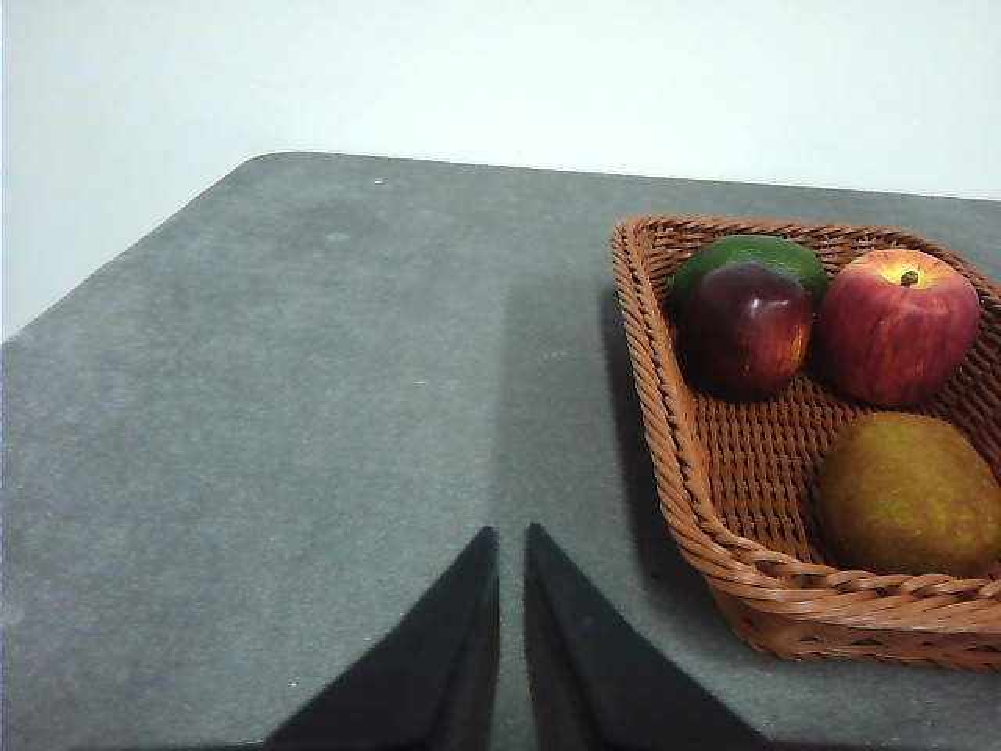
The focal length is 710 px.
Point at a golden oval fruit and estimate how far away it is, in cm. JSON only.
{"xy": [911, 493], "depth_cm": 23.9}
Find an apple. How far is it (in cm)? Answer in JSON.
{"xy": [900, 327], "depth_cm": 32.1}
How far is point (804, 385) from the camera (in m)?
0.373
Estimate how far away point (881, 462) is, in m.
0.250
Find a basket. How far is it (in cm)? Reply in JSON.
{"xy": [688, 454], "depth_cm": 23.4}
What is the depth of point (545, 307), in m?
0.454
